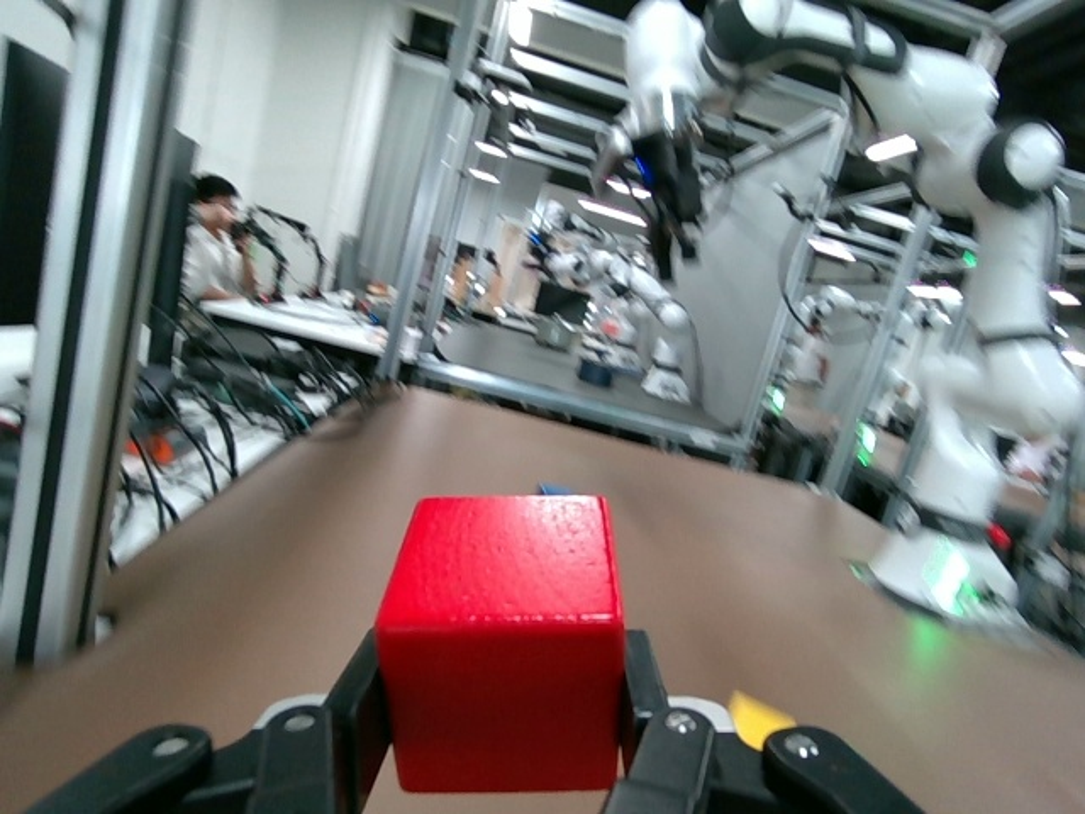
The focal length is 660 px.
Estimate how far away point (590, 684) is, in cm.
12.6
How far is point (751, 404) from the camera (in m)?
2.397
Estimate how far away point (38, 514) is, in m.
0.388
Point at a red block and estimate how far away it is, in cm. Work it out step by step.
Pixel: (499, 619)
Opposite edges: (377, 644), (623, 644)
Span in the image = 623 − 377 = 246 px
True span ≈ 4.7 cm
Depth = focal length × true span ÷ span in the image = 660 × 4.7 ÷ 246 = 12.6 cm
